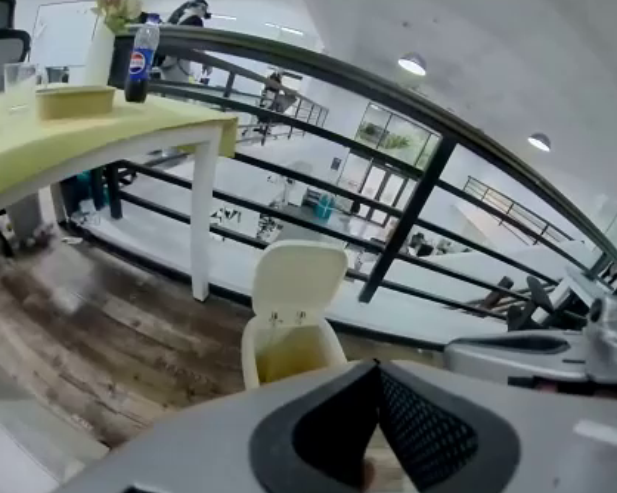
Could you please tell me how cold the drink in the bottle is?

I can't tell its temperature from a photo.

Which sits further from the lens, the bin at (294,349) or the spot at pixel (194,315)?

the spot at pixel (194,315)

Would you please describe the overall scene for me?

The view is from an upper level with a wood-look floor, beside a dark metal railing that overlooks a bright, white interior below. A table with a yellowish-green cover stands on the left, holding a bottle of dark drink, a clear glass and a vase of flowers. An open-lidded pale container sits on the floor near the centre, with parts of the robot or gripper in the foreground.

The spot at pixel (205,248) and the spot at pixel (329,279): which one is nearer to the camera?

the spot at pixel (329,279)

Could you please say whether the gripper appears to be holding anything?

I can't see the gripper clearly holding any object.

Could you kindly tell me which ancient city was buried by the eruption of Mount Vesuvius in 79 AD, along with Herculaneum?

The city was Pompeii.

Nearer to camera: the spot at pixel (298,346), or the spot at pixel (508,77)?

the spot at pixel (298,346)

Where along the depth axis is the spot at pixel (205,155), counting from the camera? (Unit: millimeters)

approximately 655mm

